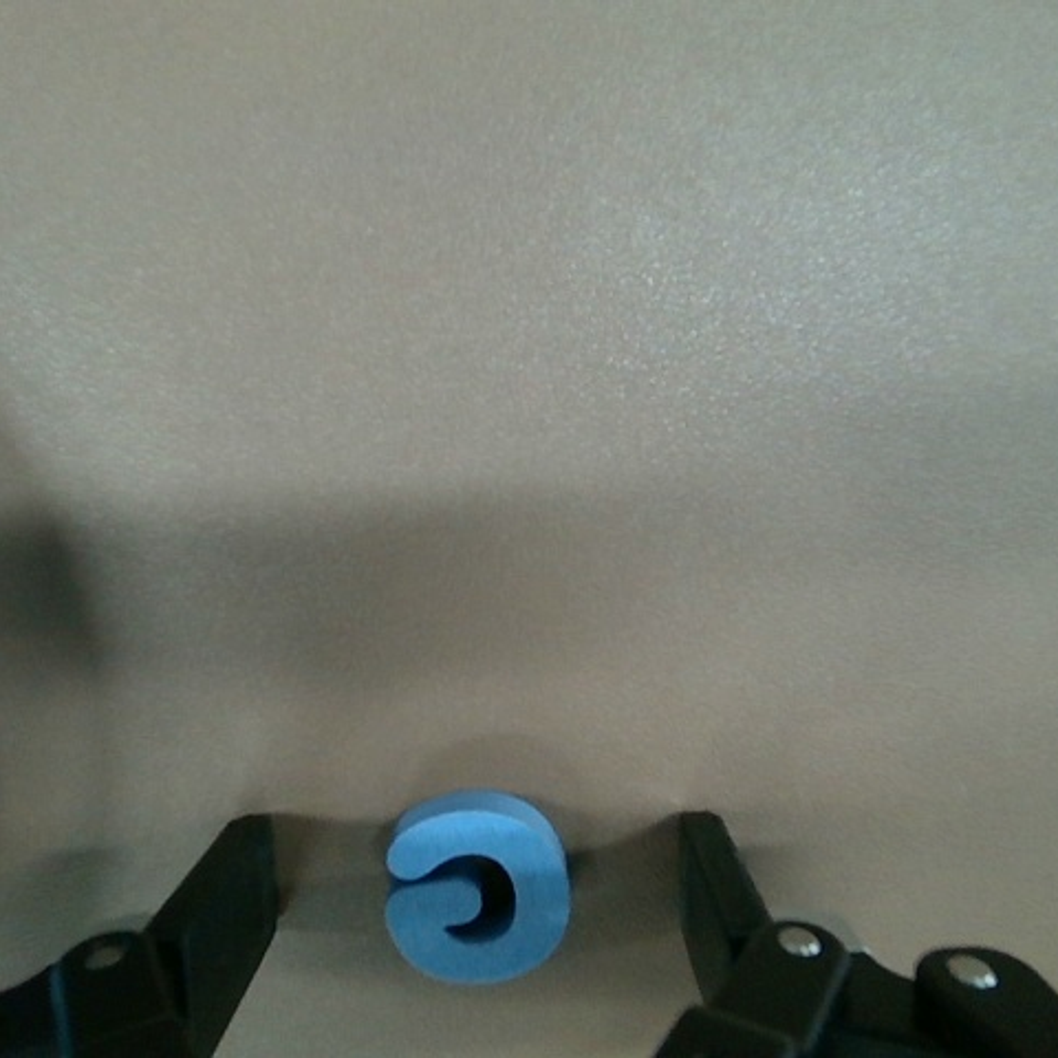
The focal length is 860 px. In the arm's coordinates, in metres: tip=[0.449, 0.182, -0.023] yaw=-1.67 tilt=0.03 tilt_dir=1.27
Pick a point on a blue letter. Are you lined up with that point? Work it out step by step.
Blue letter: pixel (477, 887)
Spot straight below the gripper: (475, 843)
Gap right in the image ≈ 0.003 m
Gap up in the image ≈ 0.002 m
Image right, in the arm's axes = (cos(yaw), sin(yaw)) = (cos(-1.67), sin(-1.67)) = (-0.099, -0.995)
Image up, in the arm's axes = (-sin(yaw), cos(yaw)) = (0.995, -0.099)
Move = gap right * image right + gap up * image up = 0.003 * (-0.099, -0.995) + 0.002 * (0.995, -0.099) = (0.002, -0.003) m
Target = tip + move = (0.449, 0.182) + (0.002, -0.003) = (0.451, 0.179) m
Length of the move = sqrt(0.002^2 + (-0.003)^2) = 0.004 m
Lined up (within 0.02 m)? 0.004 < 0.02, so yes
